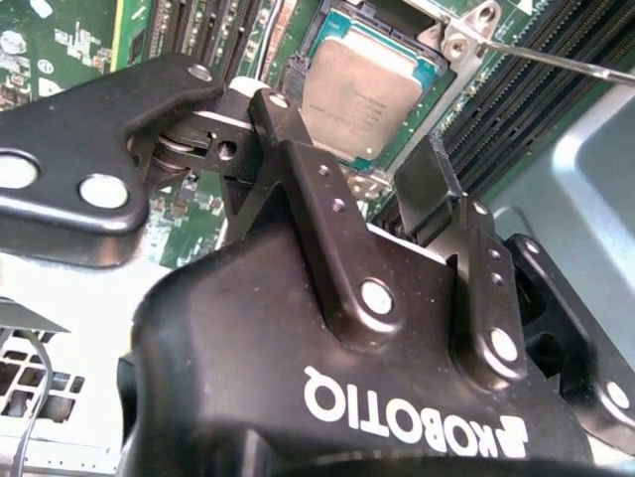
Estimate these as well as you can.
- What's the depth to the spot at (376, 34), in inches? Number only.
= 5.4
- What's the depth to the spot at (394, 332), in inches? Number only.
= 2.4
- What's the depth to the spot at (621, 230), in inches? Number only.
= 5.5
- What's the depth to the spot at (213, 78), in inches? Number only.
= 3.9
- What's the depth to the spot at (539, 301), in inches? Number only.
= 4.0
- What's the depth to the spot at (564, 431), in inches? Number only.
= 2.7
